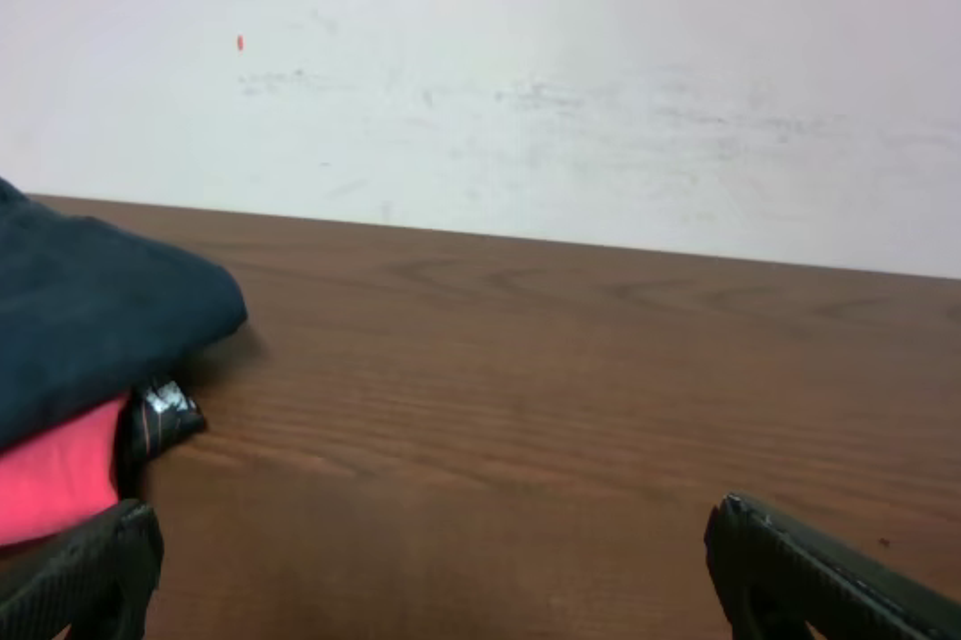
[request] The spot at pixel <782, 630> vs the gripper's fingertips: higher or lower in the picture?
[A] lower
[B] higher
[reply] [A]
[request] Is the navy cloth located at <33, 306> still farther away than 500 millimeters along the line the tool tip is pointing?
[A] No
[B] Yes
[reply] [A]
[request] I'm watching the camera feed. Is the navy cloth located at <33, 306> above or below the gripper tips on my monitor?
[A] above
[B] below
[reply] [A]
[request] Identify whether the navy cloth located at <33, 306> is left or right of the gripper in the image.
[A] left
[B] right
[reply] [A]
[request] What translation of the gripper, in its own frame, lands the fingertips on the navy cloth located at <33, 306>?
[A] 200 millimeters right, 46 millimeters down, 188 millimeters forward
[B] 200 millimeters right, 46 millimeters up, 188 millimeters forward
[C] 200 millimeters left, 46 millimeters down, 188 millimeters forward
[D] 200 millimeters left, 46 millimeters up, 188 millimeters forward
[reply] [C]
